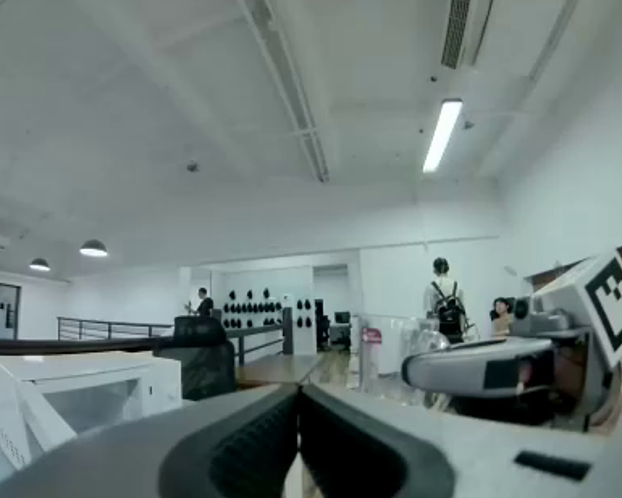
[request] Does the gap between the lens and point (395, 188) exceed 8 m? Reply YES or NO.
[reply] NO.
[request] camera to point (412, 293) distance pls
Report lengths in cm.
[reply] ~362.8 cm.
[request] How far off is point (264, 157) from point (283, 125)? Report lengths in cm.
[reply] ~77.2 cm.
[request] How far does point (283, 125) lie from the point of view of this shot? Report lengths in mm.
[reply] ~3043 mm.
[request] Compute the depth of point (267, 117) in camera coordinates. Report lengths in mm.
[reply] ~2873 mm.
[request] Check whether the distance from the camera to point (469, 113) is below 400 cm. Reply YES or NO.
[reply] YES.
